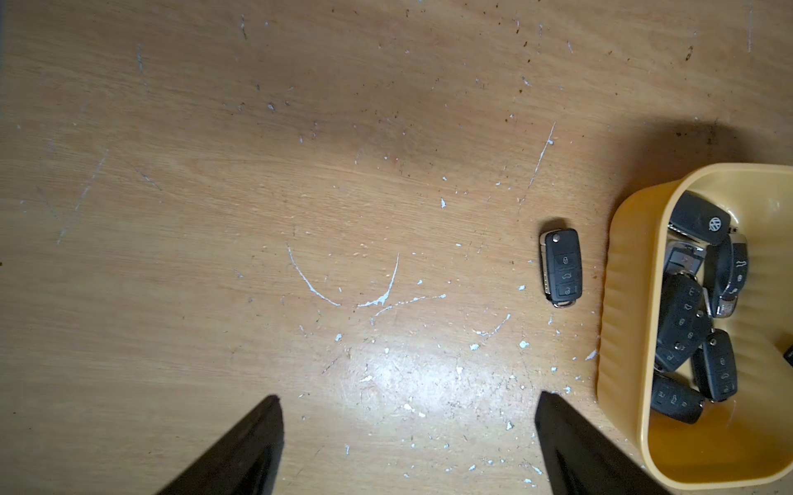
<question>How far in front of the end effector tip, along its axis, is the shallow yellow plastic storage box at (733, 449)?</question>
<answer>9.1 centimetres</answer>
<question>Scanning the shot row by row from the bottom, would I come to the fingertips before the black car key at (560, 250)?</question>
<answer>yes</answer>
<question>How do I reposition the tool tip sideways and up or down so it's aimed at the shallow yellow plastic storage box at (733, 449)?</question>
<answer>right: 31.1 centimetres and down: 18.9 centimetres</answer>
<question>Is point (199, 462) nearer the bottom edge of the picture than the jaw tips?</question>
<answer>yes</answer>
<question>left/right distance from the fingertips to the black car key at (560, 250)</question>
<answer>right: 13.9 centimetres</answer>
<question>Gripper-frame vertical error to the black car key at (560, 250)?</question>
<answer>down: 2.5 centimetres</answer>
